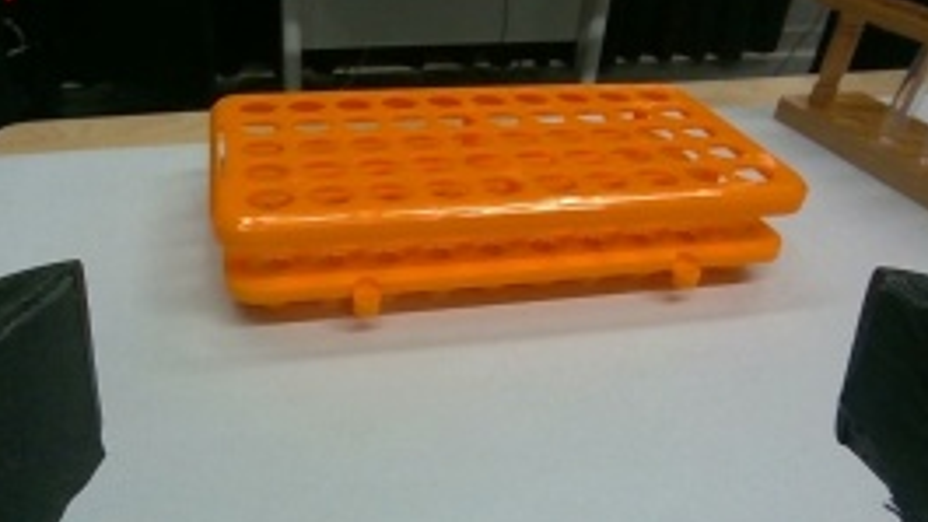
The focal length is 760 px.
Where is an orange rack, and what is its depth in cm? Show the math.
Pixel: (495, 211)
Edge pixels: (211, 208), (806, 189)
Span in the image = √((806 − 211)² + (208 − 189)²) = 595 px
Real span ≈ 24.2 cm
Depth = focal length × real span ÷ span in the image = 760 × 24.2 ÷ 595 = 30.9 cm
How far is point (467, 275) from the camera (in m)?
0.302
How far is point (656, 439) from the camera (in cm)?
25.7
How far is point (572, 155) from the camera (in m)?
0.331
